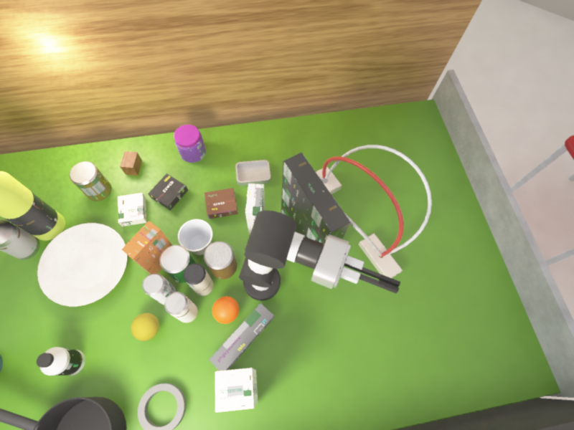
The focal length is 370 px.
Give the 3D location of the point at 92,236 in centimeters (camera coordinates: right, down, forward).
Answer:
(-54.8, 6.2, 104.7)

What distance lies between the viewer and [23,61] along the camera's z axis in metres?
0.936

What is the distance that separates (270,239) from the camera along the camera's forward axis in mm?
644

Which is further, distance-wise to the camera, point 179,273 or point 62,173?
point 62,173

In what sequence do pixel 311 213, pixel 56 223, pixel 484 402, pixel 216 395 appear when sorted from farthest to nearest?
pixel 56 223, pixel 484 402, pixel 311 213, pixel 216 395

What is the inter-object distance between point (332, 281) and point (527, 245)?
600mm

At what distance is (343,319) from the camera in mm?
986

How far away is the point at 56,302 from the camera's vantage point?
3.212ft

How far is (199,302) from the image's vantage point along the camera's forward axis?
991mm

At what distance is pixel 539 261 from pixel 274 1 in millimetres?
930

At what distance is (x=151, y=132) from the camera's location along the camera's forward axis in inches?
49.96

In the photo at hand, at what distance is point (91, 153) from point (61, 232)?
0.880 ft

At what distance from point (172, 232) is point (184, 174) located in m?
0.193

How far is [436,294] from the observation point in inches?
40.21

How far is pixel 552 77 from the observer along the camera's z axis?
2237 mm

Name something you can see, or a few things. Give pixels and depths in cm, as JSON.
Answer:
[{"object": "ball", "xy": [145, 327], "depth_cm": 90.0}, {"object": "box", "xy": [220, 203], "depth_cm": 108.0}, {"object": "can", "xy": [90, 181], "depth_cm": 100.9}]

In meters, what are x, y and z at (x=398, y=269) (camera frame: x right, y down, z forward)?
(0.306, 0.151, 1.018)
